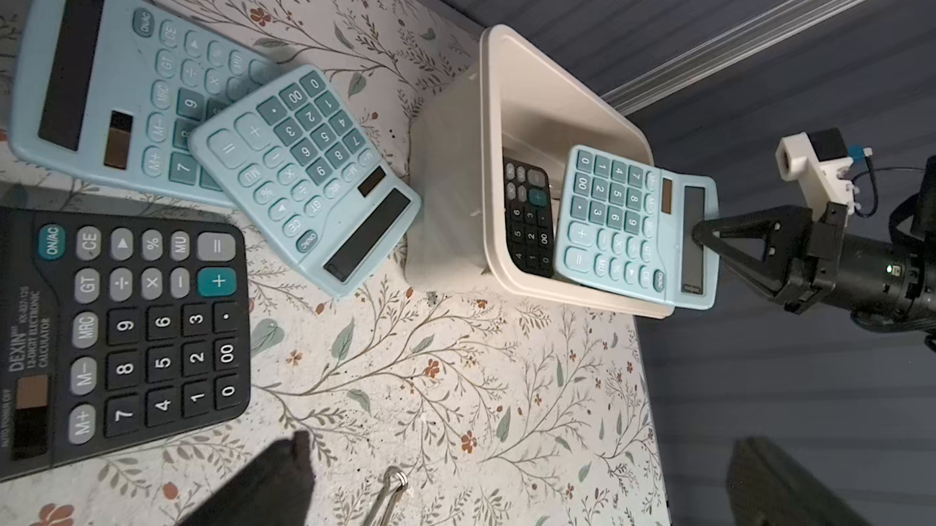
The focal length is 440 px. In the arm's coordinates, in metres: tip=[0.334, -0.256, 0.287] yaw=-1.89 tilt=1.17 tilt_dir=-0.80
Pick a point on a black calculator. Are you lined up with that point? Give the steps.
Black calculator: at (66, 326)
Spot straight below the gripper: (176, 461)
Error right in the image ≈ -0.070 m
Error up in the image ≈ 0.056 m
Image right, in the arm's axes = (cos(yaw), sin(yaw)) = (cos(-1.89), sin(-1.89)) = (-0.314, -0.949)
Image up, in the arm's axes = (-sin(yaw), cos(yaw)) = (0.949, -0.314)
Move = error right · image right + error up · image up = -0.070 · (-0.314, -0.949) + 0.056 · (0.949, -0.314) = (0.075, 0.049) m
Target = tip + move = (0.334, -0.256) + (0.075, 0.049) = (0.409, -0.207) m
Distance to move = √(0.075² + 0.049²) = 0.090 m
Lined up (within 0.02 m)? 0.090 ≥ 0.02, so no
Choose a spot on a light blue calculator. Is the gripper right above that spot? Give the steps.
Light blue calculator: at (630, 211)
Spot straight below the gripper: (176, 461)
Error right in the image ≈ 0.246 m
Error up in the image ≈ 0.182 m
Image right, in the arm's axes = (cos(yaw), sin(yaw)) = (cos(-1.89), sin(-1.89)) = (-0.314, -0.949)
Image up, in the arm's axes = (-sin(yaw), cos(yaw)) = (0.949, -0.314)
Move = error right · image right + error up · image up = 0.246 · (-0.314, -0.949) + 0.182 · (0.949, -0.314) = (0.095, -0.291) m
Target = tip + move = (0.334, -0.256) + (0.095, -0.291) = (0.429, -0.547) m
Distance to move = √(0.095² + (-0.291)²) = 0.306 m
Lined up (within 0.02 m)? 0.306 ≥ 0.02, so no
